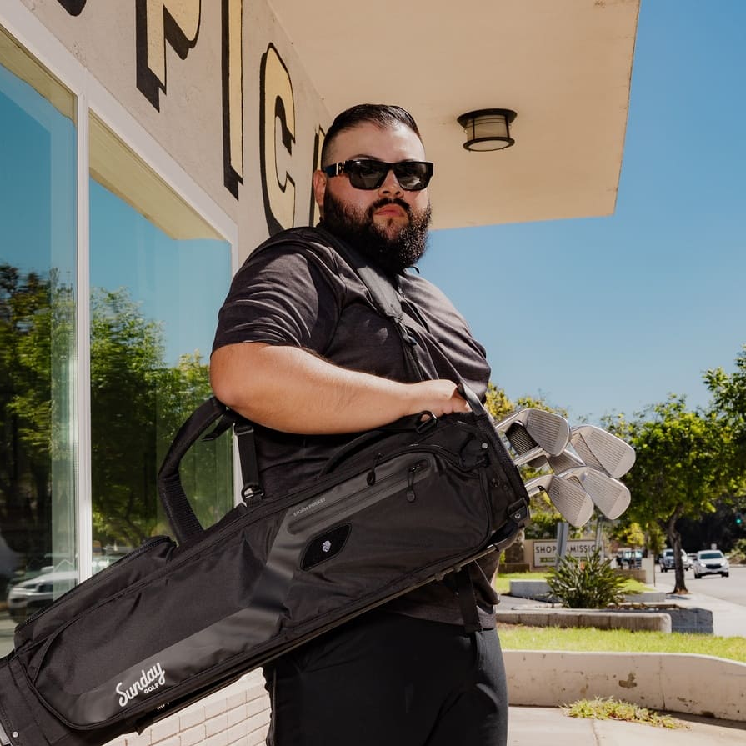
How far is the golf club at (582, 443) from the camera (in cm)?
177.4
